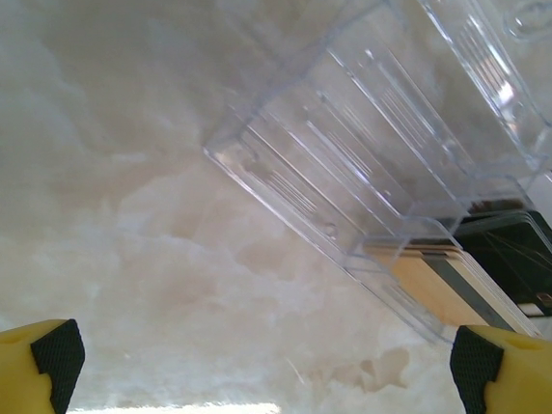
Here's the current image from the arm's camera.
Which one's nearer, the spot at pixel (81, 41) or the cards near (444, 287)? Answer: The spot at pixel (81, 41)
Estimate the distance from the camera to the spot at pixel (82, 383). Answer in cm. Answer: Approximately 15.2cm
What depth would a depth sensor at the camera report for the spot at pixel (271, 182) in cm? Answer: Approximately 18.5cm
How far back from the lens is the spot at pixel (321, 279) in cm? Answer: Approximately 20.4cm
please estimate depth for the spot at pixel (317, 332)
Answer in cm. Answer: Approximately 20.6cm
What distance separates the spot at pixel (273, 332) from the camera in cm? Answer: Approximately 19.3cm
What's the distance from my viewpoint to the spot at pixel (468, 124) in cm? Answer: Approximately 24.9cm
